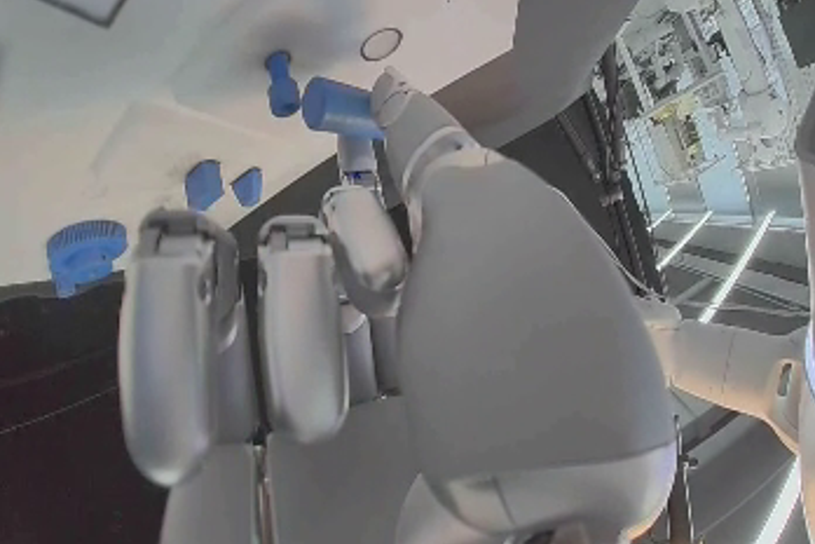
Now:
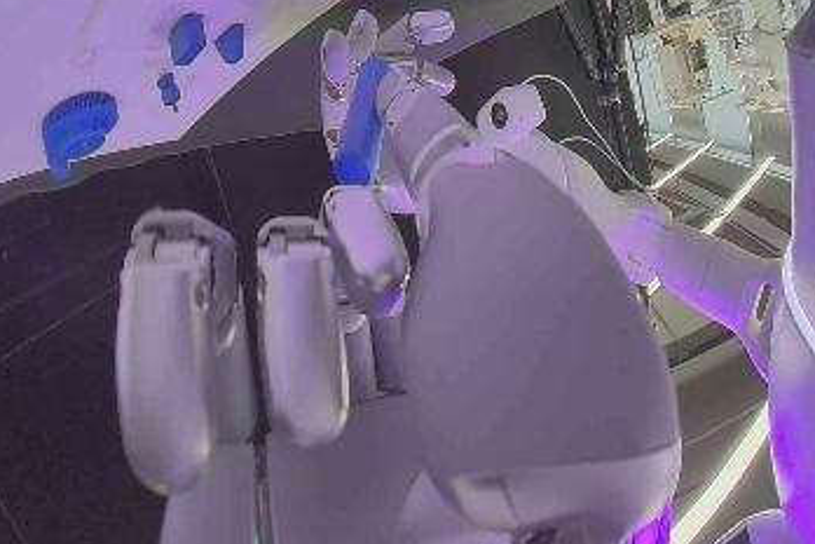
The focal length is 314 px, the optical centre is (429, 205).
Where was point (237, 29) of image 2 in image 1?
[255, 172]
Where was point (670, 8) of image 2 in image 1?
[657, 89]
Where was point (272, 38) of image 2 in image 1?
[289, 175]
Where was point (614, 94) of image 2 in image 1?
[617, 193]
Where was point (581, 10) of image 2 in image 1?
[580, 117]
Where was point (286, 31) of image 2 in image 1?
[302, 170]
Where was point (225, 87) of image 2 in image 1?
[238, 218]
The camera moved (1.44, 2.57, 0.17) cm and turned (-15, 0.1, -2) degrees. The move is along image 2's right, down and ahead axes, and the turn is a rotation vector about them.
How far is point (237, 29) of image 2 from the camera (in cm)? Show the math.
Same point in image 1: (255, 172)
Lens distortion: too large to triangulate
Depth by eye ≈ 17.6 cm
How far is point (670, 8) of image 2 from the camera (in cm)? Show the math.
Same point in image 1: (657, 89)
Lens distortion: too large to triangulate
Depth by eye ≈ 247.0 cm
